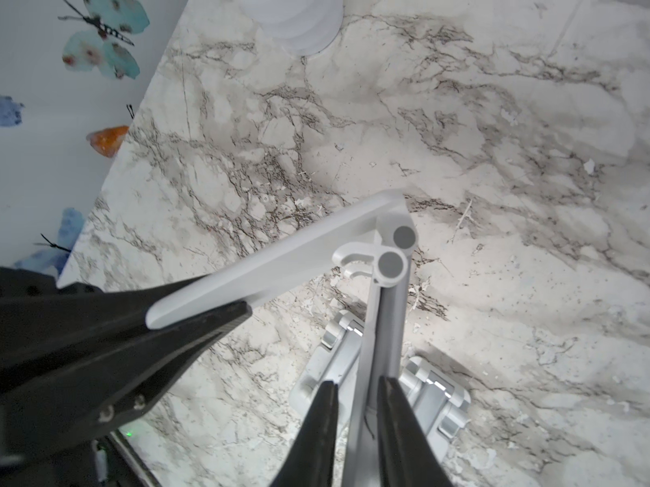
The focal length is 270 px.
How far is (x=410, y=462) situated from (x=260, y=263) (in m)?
0.072

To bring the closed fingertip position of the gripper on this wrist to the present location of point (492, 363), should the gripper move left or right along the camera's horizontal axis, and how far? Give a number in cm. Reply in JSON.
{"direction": "right", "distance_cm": 15.1}

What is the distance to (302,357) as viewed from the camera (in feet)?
1.062

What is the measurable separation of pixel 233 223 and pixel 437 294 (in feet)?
0.889

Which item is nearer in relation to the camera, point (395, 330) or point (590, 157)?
point (395, 330)

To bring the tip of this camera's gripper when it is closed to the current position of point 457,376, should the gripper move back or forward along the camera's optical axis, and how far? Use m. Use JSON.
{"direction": "forward", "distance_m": 0.164}

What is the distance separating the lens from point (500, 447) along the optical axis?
0.238 meters

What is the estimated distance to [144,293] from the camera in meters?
0.106

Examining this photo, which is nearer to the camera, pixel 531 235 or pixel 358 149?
pixel 531 235

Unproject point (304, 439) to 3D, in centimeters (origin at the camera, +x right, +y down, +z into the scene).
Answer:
(-0.5, 4.6, 7.0)

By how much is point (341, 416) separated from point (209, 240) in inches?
10.61

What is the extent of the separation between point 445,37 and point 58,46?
1.760ft

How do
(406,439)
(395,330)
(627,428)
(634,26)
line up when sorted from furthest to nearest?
1. (634,26)
2. (627,428)
3. (395,330)
4. (406,439)

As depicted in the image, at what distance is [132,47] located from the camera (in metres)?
0.492

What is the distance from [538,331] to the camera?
23.4 centimetres

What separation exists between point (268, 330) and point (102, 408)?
25.1cm

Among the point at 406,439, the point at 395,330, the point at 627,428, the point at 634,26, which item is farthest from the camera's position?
the point at 634,26

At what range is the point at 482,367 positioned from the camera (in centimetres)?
24.9

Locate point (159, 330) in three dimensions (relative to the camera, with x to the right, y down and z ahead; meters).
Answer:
(-0.057, 0.029, 0.102)

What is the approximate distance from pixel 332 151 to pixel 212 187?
0.183m

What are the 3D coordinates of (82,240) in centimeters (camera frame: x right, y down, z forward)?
(-40.2, -0.4, 50.1)

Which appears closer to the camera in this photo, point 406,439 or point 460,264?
point 406,439

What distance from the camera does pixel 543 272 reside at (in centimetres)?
23.6

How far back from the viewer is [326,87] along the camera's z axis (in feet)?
1.132

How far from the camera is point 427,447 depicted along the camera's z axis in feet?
0.212

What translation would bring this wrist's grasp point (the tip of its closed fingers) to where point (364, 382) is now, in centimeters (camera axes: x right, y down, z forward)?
(0.3, -0.6, -0.3)

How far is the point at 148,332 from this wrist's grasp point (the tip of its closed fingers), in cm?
7.5
